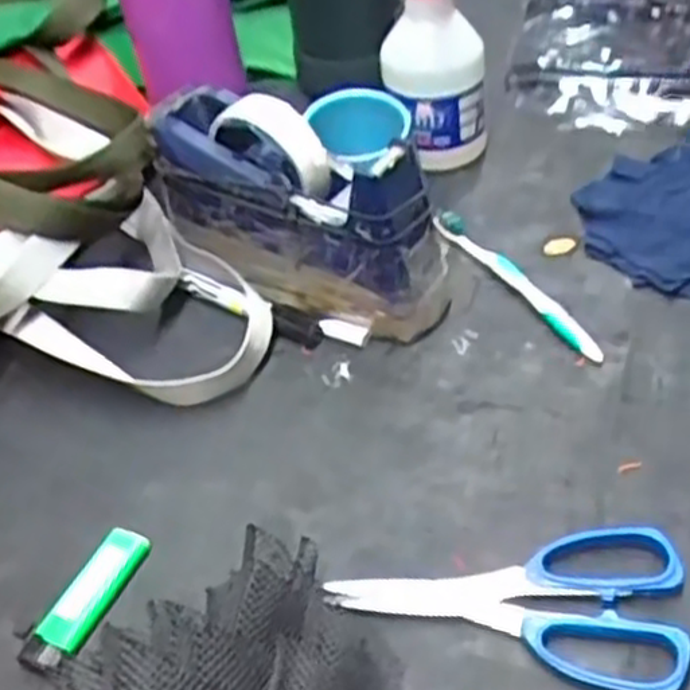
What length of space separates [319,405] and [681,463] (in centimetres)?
21.9

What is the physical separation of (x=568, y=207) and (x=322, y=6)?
287 millimetres

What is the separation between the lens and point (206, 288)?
63.8 cm

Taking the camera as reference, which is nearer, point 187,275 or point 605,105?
point 187,275

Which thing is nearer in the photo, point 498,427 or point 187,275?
point 498,427

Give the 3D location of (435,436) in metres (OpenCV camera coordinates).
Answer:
(0.053, 0.053, 0.525)

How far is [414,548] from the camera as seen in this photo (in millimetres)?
472

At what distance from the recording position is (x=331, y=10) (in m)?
0.783

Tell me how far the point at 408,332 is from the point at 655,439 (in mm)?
169

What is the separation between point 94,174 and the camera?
60.1 centimetres

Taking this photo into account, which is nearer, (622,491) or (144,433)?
(622,491)

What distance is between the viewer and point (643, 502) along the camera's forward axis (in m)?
0.476

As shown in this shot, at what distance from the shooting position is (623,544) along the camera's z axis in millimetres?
446

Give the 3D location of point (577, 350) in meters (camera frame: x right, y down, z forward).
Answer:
(0.145, 0.003, 0.555)

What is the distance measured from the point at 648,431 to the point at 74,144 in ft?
1.427

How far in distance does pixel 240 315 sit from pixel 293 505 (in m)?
0.162

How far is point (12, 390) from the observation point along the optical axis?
60.0 cm

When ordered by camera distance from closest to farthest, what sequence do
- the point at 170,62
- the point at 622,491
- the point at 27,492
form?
the point at 622,491, the point at 27,492, the point at 170,62

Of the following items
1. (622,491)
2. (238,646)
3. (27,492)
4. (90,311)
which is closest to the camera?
(238,646)

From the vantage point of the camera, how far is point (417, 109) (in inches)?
27.13

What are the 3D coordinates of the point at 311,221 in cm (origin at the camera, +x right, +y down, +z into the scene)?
(-2.0, -7.6, 56.3)

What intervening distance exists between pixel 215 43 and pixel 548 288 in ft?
1.038

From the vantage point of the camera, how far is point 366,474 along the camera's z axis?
0.514 m
